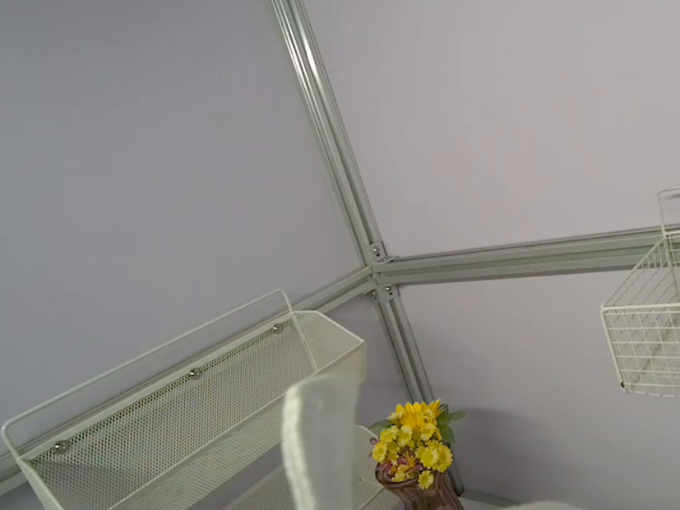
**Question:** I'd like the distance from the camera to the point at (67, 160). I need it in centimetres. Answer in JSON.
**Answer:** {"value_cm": 70.6}

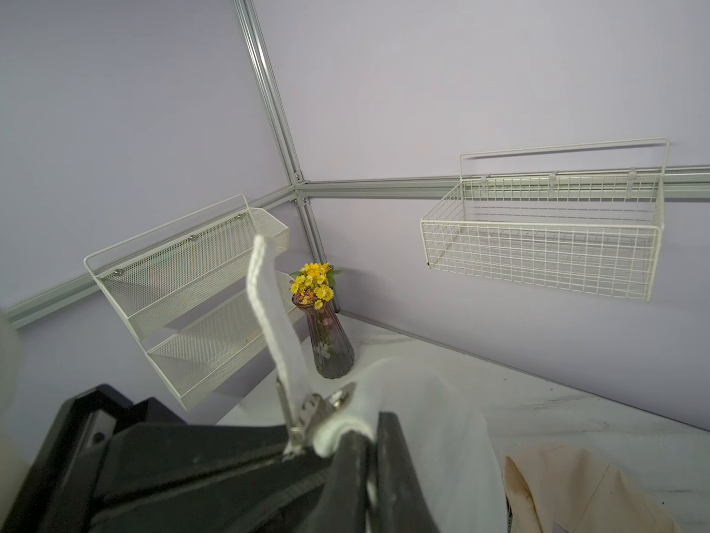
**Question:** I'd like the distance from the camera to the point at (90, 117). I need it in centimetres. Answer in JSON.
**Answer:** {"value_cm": 53.2}

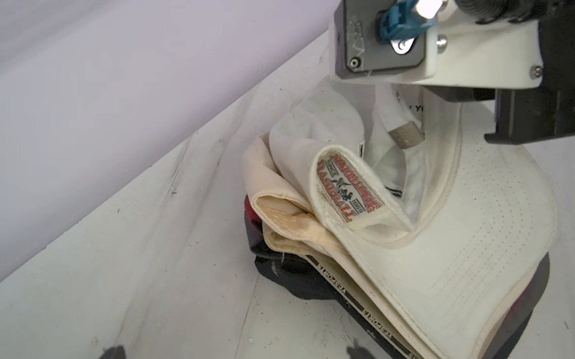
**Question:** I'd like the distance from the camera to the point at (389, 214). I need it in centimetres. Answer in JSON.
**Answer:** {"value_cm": 20.7}

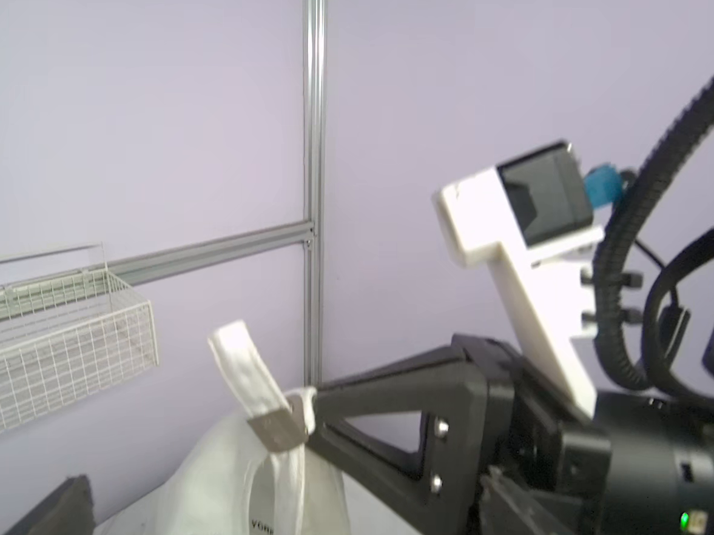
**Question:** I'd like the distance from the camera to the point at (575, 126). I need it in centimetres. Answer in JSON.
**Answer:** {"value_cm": 58.5}

